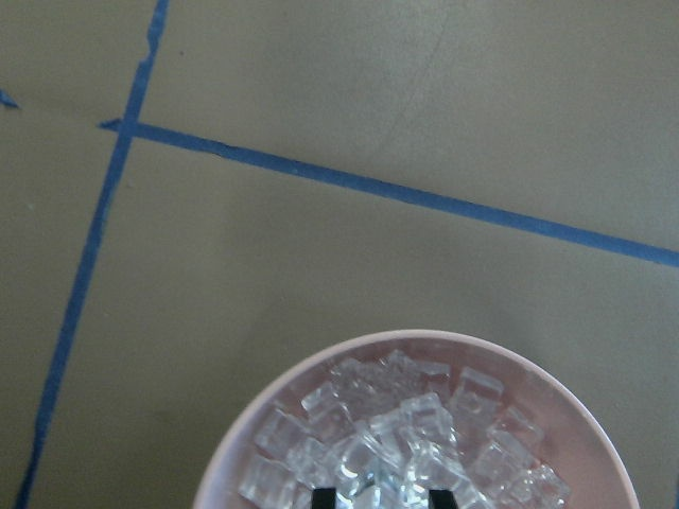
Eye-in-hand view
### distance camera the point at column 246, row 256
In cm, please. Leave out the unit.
32.0

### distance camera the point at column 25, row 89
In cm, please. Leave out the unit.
32.5

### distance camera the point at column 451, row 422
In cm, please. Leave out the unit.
26.2

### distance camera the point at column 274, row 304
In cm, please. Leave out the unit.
31.8

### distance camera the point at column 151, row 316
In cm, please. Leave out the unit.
31.4

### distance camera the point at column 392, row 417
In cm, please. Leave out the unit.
26.3

